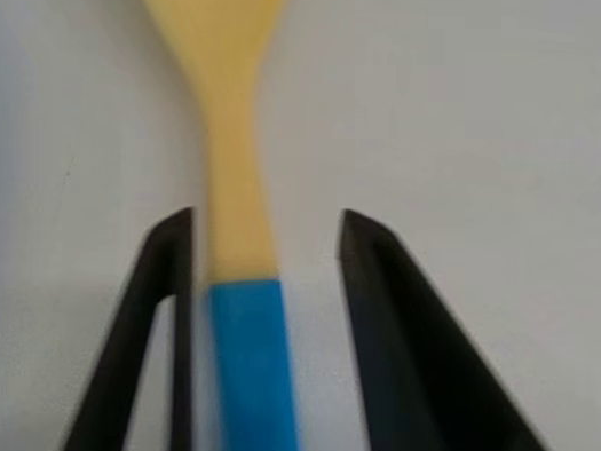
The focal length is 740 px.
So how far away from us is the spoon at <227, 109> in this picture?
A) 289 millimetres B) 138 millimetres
B)
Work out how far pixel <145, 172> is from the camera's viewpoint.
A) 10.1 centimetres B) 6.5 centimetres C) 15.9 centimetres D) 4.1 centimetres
C)
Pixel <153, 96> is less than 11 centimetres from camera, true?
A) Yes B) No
B)
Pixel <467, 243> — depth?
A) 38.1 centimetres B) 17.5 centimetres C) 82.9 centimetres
B)
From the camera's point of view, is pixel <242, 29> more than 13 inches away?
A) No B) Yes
A)
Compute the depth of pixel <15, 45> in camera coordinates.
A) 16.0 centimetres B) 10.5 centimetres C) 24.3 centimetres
A)
